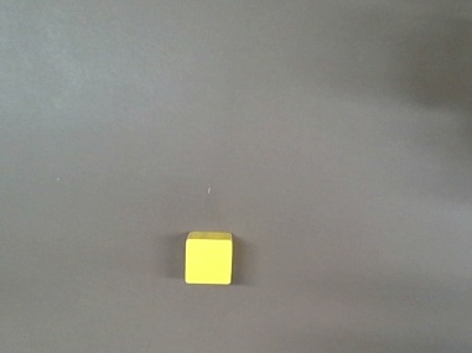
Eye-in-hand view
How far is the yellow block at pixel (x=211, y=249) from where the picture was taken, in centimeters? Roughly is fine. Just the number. 52
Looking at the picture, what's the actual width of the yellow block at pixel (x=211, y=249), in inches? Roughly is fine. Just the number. 2
